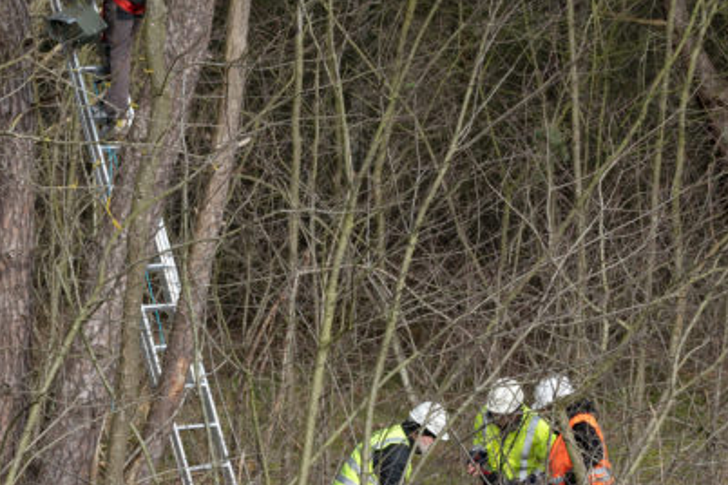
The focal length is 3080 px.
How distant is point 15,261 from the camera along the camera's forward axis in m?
16.9

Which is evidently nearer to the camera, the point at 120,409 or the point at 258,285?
the point at 120,409

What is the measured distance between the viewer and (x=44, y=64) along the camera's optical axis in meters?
16.4

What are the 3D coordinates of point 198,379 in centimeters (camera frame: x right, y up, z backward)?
(-88, -72, -1627)

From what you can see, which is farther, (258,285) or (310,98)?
(310,98)

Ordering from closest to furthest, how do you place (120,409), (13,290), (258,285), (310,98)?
1. (120,409)
2. (13,290)
3. (258,285)
4. (310,98)

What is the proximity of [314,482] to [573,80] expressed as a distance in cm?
563

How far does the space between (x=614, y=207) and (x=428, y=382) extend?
343 cm

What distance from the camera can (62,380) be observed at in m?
16.3

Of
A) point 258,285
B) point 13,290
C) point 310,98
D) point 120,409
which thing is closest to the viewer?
point 120,409

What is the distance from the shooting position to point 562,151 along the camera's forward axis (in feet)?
83.2

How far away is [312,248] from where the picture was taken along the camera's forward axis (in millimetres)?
16079

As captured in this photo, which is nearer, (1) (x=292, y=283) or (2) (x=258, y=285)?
(1) (x=292, y=283)

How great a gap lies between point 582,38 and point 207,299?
30.9ft

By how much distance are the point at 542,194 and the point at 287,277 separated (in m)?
9.07

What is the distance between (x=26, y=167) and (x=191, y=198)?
5338mm

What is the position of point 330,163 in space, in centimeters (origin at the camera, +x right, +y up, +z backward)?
(-27, 64, -2505)

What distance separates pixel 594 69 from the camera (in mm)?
23755

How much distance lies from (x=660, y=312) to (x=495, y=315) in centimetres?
309

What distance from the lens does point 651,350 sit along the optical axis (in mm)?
20147

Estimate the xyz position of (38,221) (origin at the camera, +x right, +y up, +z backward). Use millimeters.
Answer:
(-1895, 121, -17913)

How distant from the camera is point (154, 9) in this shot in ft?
46.5

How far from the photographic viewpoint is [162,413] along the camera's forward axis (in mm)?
16105
